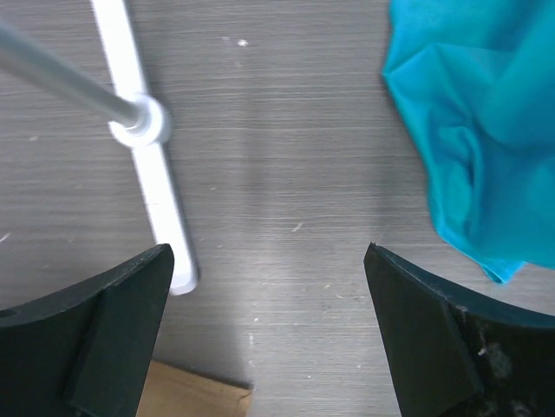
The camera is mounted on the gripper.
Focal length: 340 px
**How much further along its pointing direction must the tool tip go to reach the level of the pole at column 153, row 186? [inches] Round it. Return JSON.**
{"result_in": 7}

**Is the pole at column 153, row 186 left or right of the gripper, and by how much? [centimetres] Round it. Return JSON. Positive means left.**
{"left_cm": 12}

